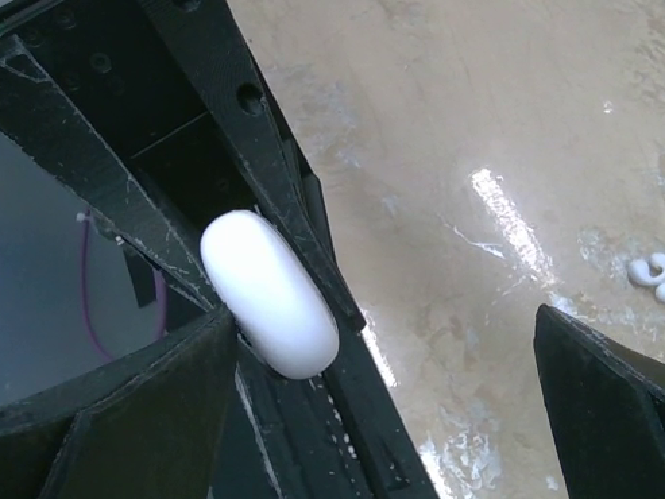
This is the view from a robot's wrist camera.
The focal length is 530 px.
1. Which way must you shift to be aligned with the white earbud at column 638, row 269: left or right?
right
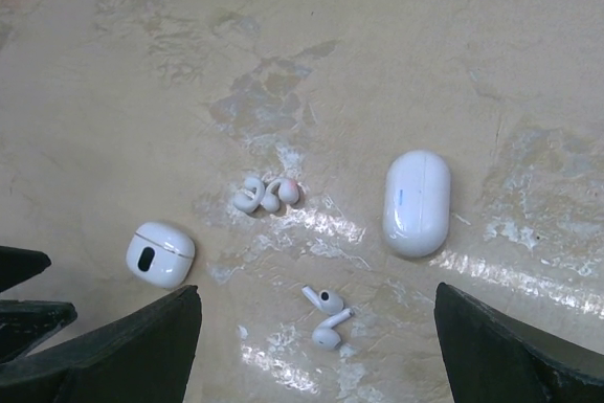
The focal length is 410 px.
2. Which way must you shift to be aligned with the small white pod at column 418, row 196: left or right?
right
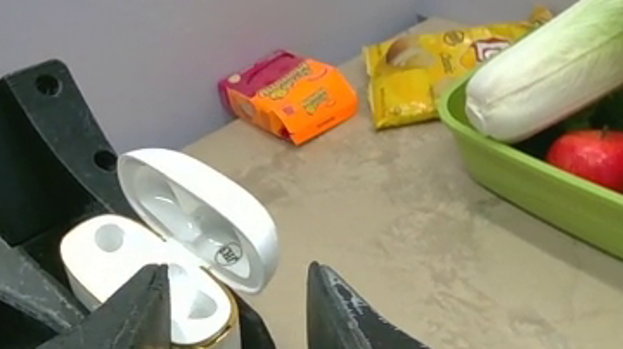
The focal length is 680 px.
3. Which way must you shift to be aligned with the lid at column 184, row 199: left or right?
left
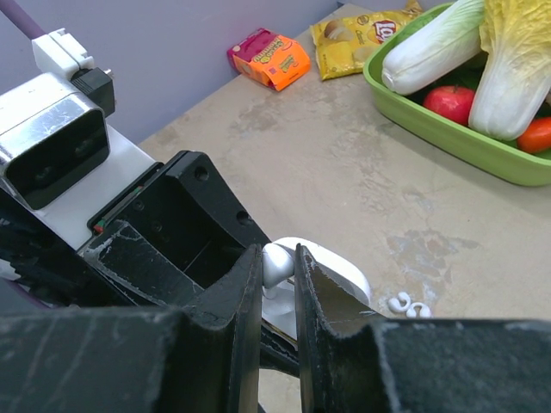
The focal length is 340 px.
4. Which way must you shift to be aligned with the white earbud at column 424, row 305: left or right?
right
